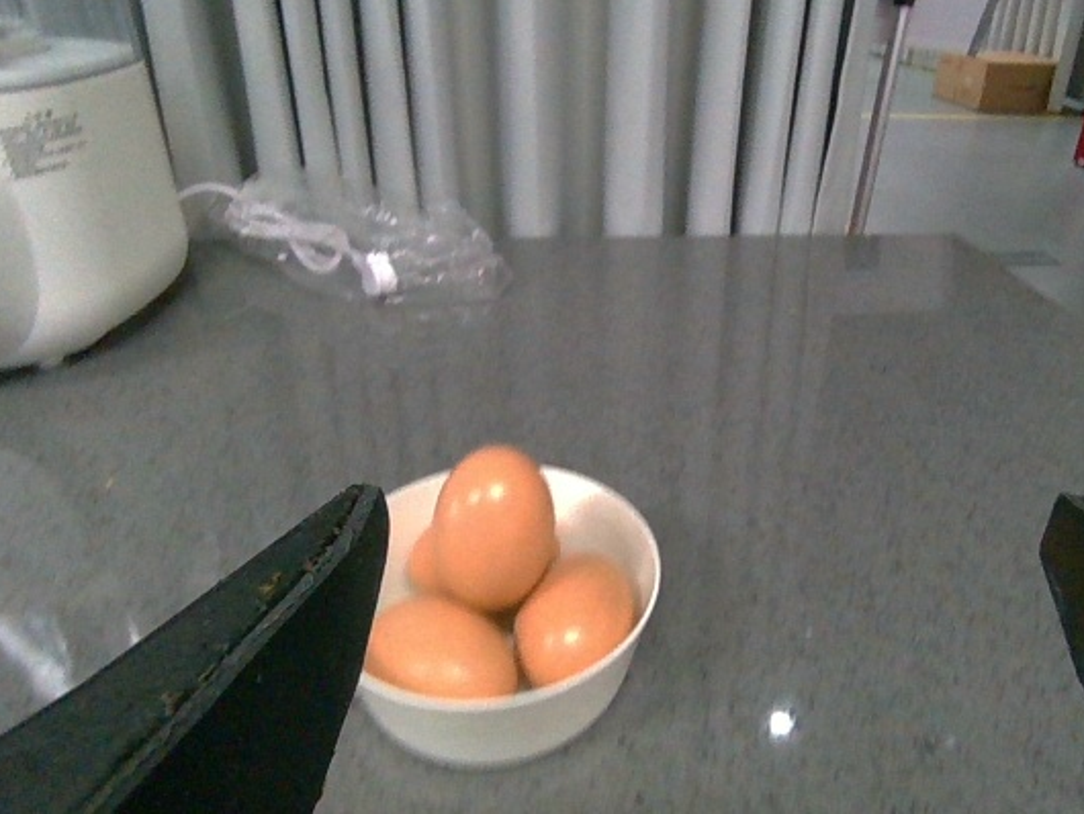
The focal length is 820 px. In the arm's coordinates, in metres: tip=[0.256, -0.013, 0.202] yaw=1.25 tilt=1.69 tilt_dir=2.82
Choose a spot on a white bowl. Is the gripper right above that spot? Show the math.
White bowl: at (522, 727)
Going straight down, the gripper lands: below the image
Offset right in the image: about -0.044 m
Offset up in the image: about 0.098 m
Image right, in the arm's axes = (cos(yaw), sin(yaw)) = (cos(1.25), sin(1.25)) = (0.315, 0.949)
Image up, in the arm's axes = (-sin(yaw), cos(yaw)) = (-0.949, 0.315)
Move = offset right * image right + offset up * image up = -0.044 * (0.315, 0.949) + 0.098 * (-0.949, 0.315) = (-0.107, -0.011) m
Goal = tip + move = (0.256, -0.013) + (-0.107, -0.011) = (0.149, -0.024) m
Length of the move = sqrt((-0.107)^2 + (-0.011)^2) = 0.108 m
Lined up (within 0.02 m)? 0.108 >= 0.02, so no
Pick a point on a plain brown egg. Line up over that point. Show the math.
Plain brown egg: at (495, 518)
Going straight down, the gripper lands: below the image
Offset right in the image: about -0.056 m
Offset up in the image: about 0.141 m
Image right, in the arm's axes = (cos(yaw), sin(yaw)) = (cos(1.25), sin(1.25)) = (0.315, 0.949)
Image up, in the arm's axes = (-sin(yaw), cos(yaw)) = (-0.949, 0.315)
Move = offset right * image right + offset up * image up = -0.056 * (0.315, 0.949) + 0.141 * (-0.949, 0.315) = (-0.151, -0.009) m
Goal = tip + move = (0.256, -0.013) + (-0.151, -0.009) = (0.105, -0.022) m
Length of the move = sqrt((-0.151)^2 + (-0.009)^2) = 0.151 m
Already lined up (within 0.02 m)? 0.151 >= 0.02, so no
